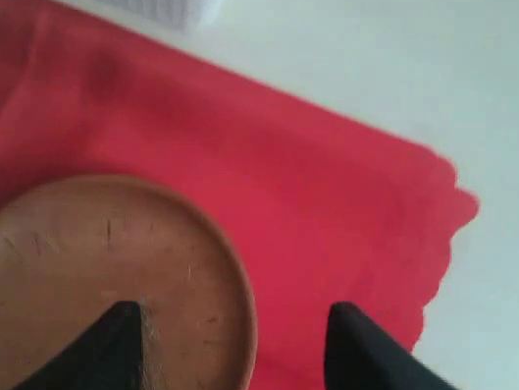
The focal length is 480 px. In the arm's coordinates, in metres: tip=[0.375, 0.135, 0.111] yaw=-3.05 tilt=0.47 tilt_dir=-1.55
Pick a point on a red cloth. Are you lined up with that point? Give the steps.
Red cloth: pixel (336, 209)
Going straight down, the gripper lands at: (221, 298)
Gap right in the image ≈ 0.058 m
Gap up in the image ≈ 0.046 m
Image right, in the arm's axes = (cos(yaw), sin(yaw)) = (cos(-3.05), sin(-3.05)) = (-0.996, -0.091)
Image up, in the arm's axes = (-sin(yaw), cos(yaw)) = (0.091, -0.996)
Move = gap right × image right + gap up × image up = 0.058 × (-0.996, -0.091) + 0.046 × (0.091, -0.996) = (-0.054, -0.051) m
New position = tip + move = (0.375, 0.135) + (-0.054, -0.051) = (0.321, 0.084) m
Length of the move = √((-0.054)² + (-0.051)²) = 0.074 m
Lined up (within 0.02 m)? 0.074 ≥ 0.02, so no
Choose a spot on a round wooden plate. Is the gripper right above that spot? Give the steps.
Round wooden plate: pixel (82, 244)
Going straight down, the gripper lands at: (221, 298)
Gap right in the image ≈ -0.068 m
Gap up in the image ≈ 0.025 m
Image right, in the arm's axes = (cos(yaw), sin(yaw)) = (cos(-3.05), sin(-3.05)) = (-0.996, -0.091)
Image up, in the arm's axes = (-sin(yaw), cos(yaw)) = (0.091, -0.996)
Move = gap right × image right + gap up × image up = -0.068 × (-0.996, -0.091) + 0.025 × (0.091, -0.996) = (0.070, -0.019) m
New position = tip + move = (0.375, 0.135) + (0.070, -0.019) = (0.445, 0.116) m
Length of the move = √(0.070² + (-0.019)²) = 0.073 m
Lined up (within 0.02 m)? 0.073 ≥ 0.02, so no
